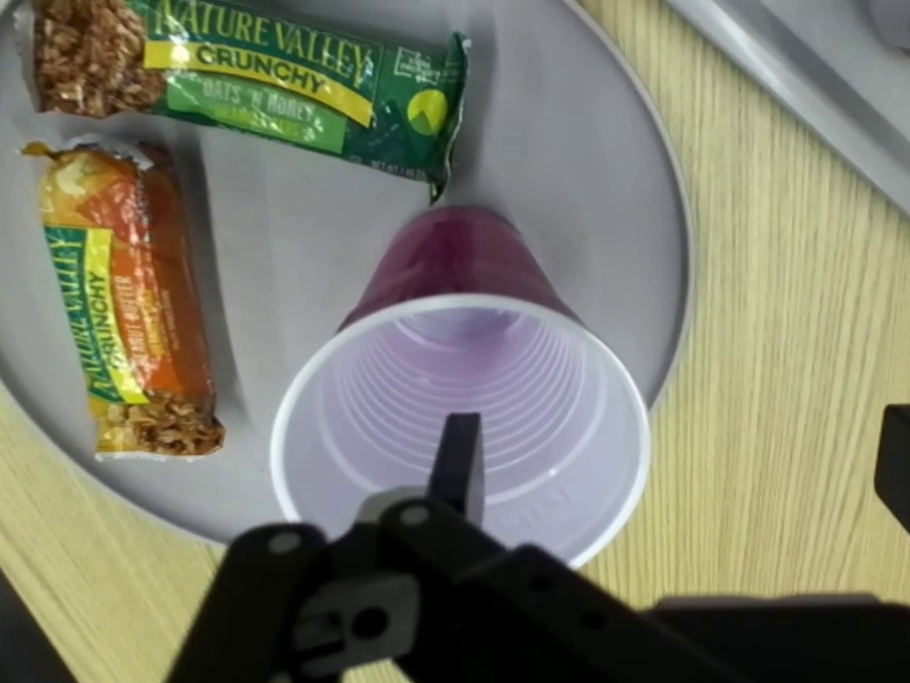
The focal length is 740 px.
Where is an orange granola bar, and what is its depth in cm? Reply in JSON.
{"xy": [134, 293], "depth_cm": 24.4}
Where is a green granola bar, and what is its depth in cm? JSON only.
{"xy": [285, 87], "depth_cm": 22.1}
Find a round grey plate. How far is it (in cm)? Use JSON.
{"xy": [294, 221], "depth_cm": 26.8}
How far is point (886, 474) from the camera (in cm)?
15.9
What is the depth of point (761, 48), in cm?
23.3
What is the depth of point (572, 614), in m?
0.088
